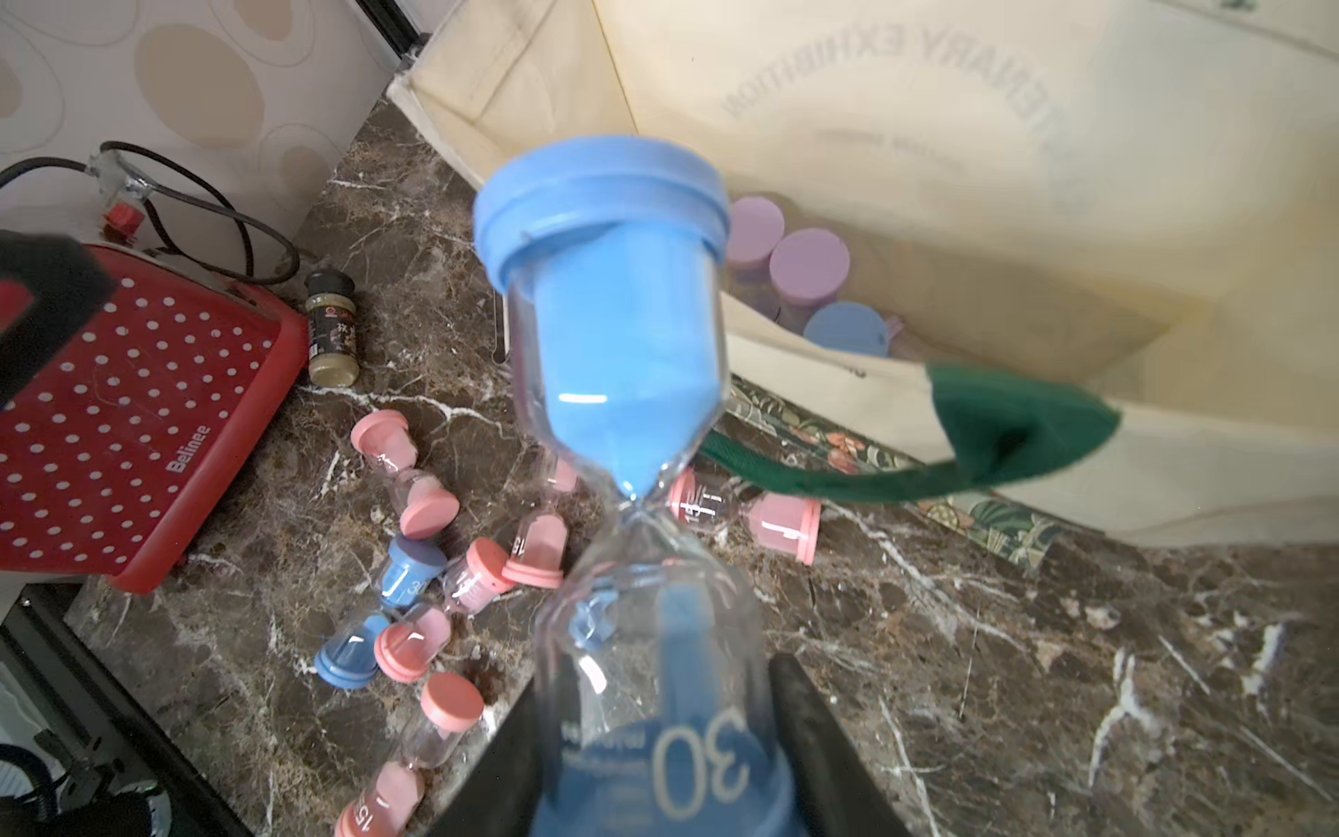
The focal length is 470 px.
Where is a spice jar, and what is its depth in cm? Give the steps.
Location: (330, 342)
Edge pixels: (329, 267), (334, 387)
Span in pixels = sqrt((334 - 329)**2 + (387 - 267)**2) = 120 px
Real span ~ 11.3 cm
Depth = focal length * real span / span in pixels = 470 * 11.3 / 120 = 44.3 cm
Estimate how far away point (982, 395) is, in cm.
11.3
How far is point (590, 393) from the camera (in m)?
0.068
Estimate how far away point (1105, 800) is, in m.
0.250
